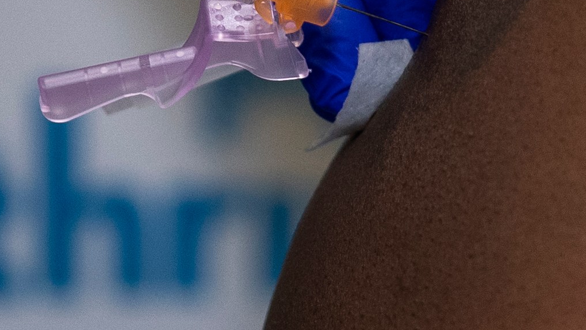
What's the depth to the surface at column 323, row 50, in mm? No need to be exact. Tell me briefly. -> Estimated at 211 mm.
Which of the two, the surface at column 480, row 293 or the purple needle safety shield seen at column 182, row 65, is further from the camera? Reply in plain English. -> Farther: the purple needle safety shield seen at column 182, row 65
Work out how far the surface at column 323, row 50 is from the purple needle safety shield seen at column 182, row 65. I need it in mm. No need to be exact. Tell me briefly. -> Best guess: 29 mm.
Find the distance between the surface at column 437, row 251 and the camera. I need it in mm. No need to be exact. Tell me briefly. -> Approximately 167 mm.
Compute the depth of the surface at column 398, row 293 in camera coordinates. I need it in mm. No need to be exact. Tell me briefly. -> It's 170 mm away.
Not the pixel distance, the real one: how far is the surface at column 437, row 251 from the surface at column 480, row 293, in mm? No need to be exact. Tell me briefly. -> 10 mm or so.
